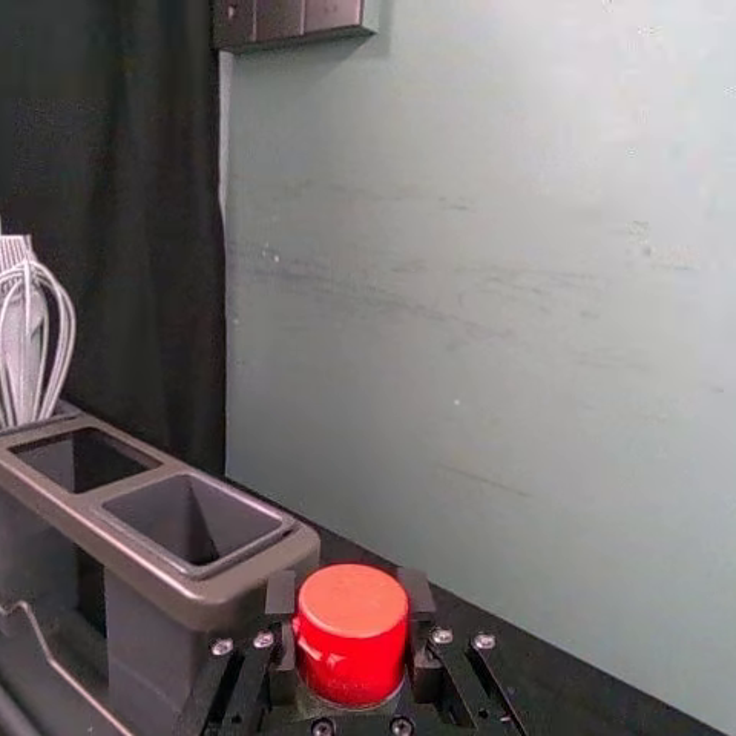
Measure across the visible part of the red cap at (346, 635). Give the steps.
Real size ≈ 2.6 cm
Opposite edges: (295, 635), (408, 635)
Apparent size = 408 − 295 = 113 px
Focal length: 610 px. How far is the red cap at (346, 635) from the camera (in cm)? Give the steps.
Distance = focal length × real size ÷ apparent size = 610 × 2.6 ÷ 113 = 14.0 cm
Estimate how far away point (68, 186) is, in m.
0.869
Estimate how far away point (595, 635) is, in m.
0.685
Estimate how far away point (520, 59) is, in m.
0.627
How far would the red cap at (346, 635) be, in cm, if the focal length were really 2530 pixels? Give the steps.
Distance = focal length × real size ÷ apparent size = 2530 × 2.6 ÷ 113 = 58.2 cm
